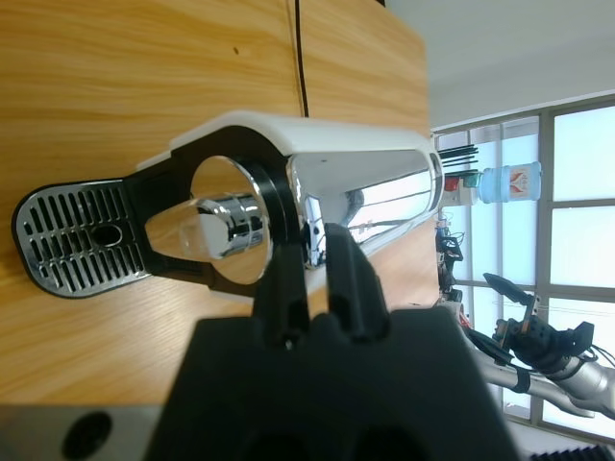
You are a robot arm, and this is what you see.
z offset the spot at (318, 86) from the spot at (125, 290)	0.208 m.
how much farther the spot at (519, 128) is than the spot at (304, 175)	1.995 m.
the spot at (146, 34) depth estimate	0.264 m.
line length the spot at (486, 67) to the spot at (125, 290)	1.963 m.
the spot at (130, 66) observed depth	0.256 m.
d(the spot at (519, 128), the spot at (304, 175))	2.674 m.
